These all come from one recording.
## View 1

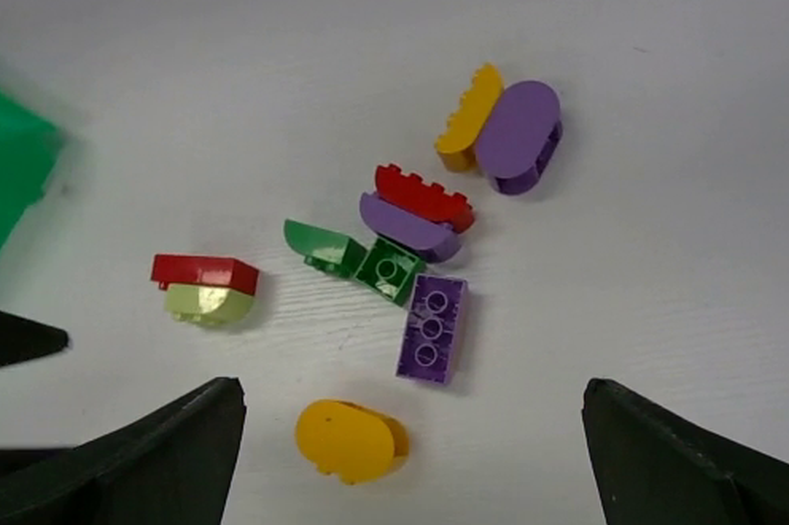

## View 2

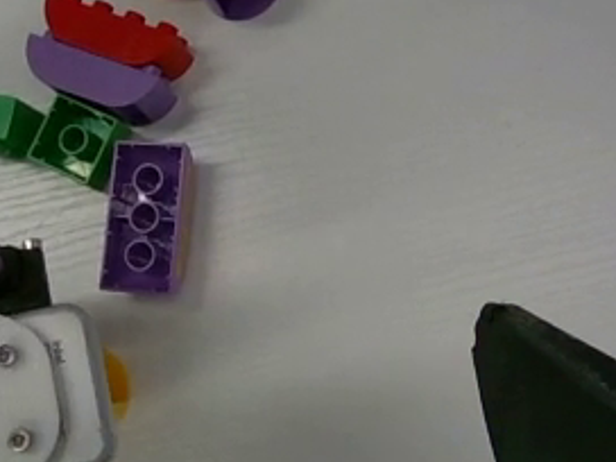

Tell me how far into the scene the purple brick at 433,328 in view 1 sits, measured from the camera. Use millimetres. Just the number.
381
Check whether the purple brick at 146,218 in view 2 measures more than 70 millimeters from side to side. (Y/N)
N
